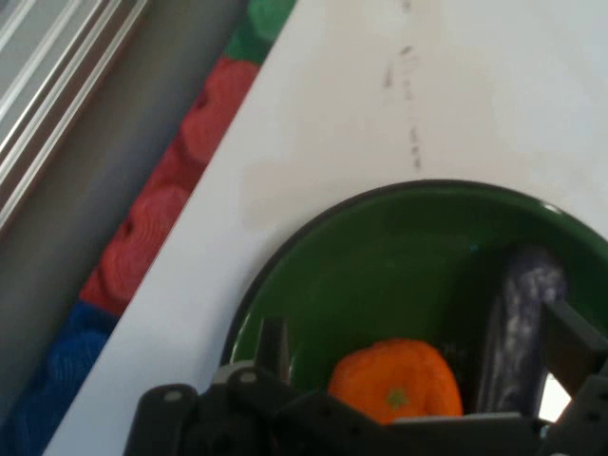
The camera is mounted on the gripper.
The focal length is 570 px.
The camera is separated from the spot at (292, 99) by 35 centimeters.
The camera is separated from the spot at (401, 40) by 36 centimeters.
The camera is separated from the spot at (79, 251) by 54 centimeters.
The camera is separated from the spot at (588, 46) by 35 centimeters.
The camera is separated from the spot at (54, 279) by 52 centimeters.
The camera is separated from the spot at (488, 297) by 28 centimeters.
